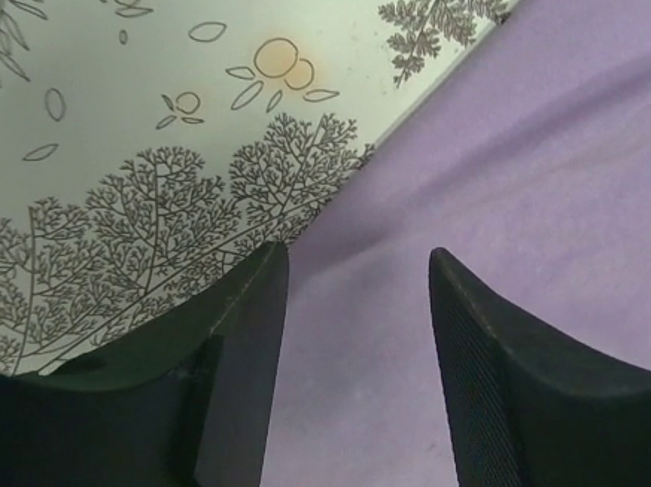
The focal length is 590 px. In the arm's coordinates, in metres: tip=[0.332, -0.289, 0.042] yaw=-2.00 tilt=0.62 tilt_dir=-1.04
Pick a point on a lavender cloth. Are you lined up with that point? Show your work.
Lavender cloth: at (630, 160)
Spot straight below the gripper: (324, 221)
Gap right in the image: about 0.113 m
Gap up in the image: about 0.006 m
Image right, in the arm's axes = (cos(yaw), sin(yaw)) = (cos(-2.00), sin(-2.00)) = (-0.416, -0.909)
Image up, in the arm's axes = (-sin(yaw), cos(yaw)) = (0.909, -0.416)
Move = gap right * image right + gap up * image up = 0.113 * (-0.416, -0.909) + 0.006 * (0.909, -0.416) = (-0.042, -0.105) m
Goal = tip + move = (0.332, -0.289) + (-0.042, -0.105) = (0.290, -0.394) m
Length of the move = sqrt((-0.042)^2 + (-0.105)^2) = 0.113 m
Lined up (within 0.02 m)? 0.113 >= 0.02, so no
